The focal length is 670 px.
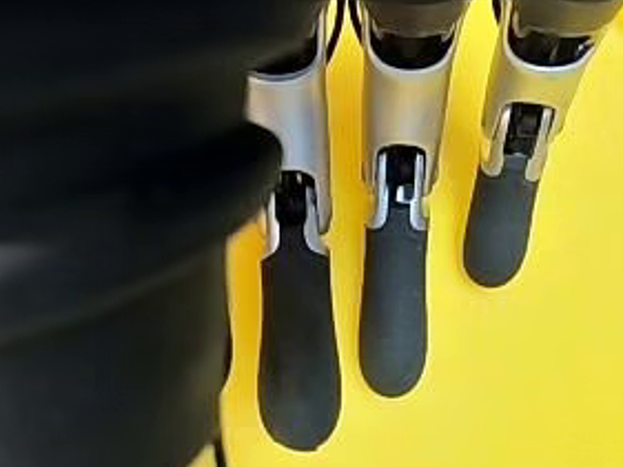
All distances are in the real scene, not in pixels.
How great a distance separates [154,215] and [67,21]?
0.016m

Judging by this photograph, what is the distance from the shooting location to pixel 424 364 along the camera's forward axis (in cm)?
16.2

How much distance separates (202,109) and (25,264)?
19 mm

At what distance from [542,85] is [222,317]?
3.46 inches

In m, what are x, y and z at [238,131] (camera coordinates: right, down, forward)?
(-0.007, -0.009, 0.062)

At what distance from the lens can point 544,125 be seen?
0.451 ft

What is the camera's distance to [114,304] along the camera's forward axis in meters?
0.057

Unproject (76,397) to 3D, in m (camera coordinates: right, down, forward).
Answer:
(-0.020, 0.014, 0.059)

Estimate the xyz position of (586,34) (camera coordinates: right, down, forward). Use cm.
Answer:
(4.7, -3.4, 11.3)

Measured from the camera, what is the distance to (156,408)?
6.4 centimetres

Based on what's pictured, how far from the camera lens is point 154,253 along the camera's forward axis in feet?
0.184

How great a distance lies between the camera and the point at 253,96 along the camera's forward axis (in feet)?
0.396

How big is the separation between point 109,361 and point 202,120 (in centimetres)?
2.2

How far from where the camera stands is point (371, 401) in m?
0.160

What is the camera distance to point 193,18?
52 millimetres

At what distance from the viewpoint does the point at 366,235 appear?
0.150 metres

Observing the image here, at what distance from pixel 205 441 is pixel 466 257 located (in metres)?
0.103
